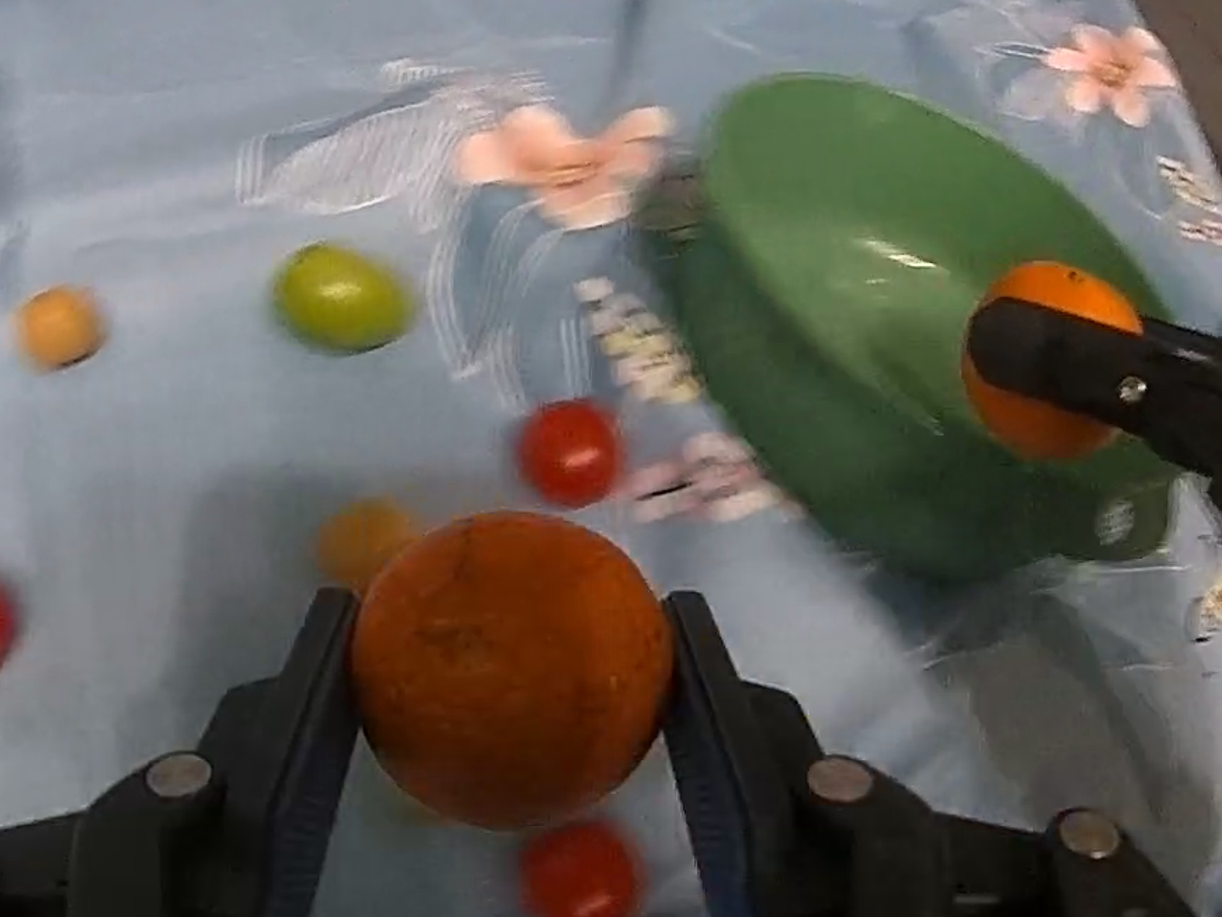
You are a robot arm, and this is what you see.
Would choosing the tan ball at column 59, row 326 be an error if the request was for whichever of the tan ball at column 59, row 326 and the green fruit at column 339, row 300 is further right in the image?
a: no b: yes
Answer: b
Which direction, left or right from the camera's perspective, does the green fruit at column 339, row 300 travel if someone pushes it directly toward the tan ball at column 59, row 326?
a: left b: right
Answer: a
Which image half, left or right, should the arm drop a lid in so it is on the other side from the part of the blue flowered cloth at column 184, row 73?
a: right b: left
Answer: a
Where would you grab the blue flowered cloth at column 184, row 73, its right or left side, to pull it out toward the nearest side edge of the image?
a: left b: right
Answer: a
